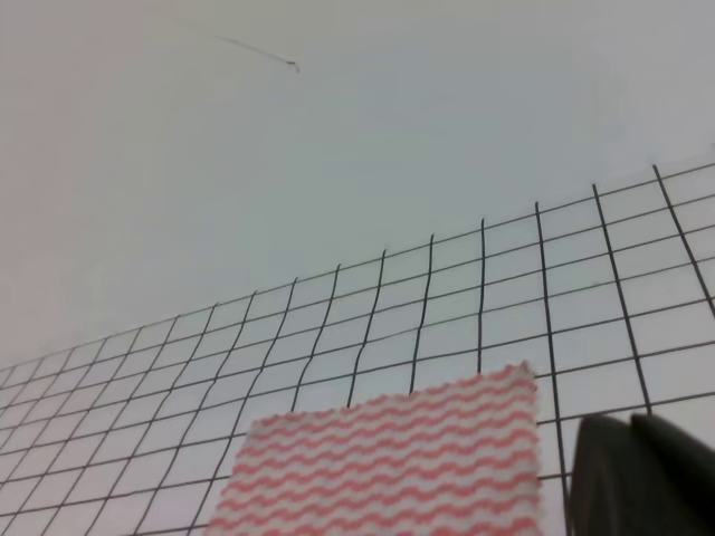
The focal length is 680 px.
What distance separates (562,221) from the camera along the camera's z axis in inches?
21.82

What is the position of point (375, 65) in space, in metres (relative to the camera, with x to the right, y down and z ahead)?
(0.024, -0.176, 0.539)

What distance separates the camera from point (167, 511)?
1.477ft

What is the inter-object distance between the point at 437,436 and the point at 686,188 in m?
0.287

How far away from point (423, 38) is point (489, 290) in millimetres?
199

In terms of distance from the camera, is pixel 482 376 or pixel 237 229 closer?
pixel 482 376

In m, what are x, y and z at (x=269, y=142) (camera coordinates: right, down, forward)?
(-0.066, -0.126, 0.590)

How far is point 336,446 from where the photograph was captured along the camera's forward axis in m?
0.435

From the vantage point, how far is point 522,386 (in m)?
0.416

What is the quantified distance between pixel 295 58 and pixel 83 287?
0.339 m

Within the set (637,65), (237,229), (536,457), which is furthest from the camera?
(237,229)

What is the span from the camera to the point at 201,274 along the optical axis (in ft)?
2.236

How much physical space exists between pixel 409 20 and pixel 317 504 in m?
0.354

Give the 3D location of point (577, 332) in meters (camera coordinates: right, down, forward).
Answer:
(0.149, 0.028, 0.440)

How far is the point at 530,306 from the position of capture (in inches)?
18.90

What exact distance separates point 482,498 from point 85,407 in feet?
1.301

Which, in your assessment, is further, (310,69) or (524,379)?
(310,69)

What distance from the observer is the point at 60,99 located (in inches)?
23.36

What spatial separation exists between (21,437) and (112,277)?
0.574 feet

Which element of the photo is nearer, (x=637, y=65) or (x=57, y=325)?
(x=637, y=65)

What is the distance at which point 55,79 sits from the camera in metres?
0.583

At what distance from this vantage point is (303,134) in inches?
22.89

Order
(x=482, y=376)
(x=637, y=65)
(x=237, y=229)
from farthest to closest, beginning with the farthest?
(x=237, y=229), (x=637, y=65), (x=482, y=376)
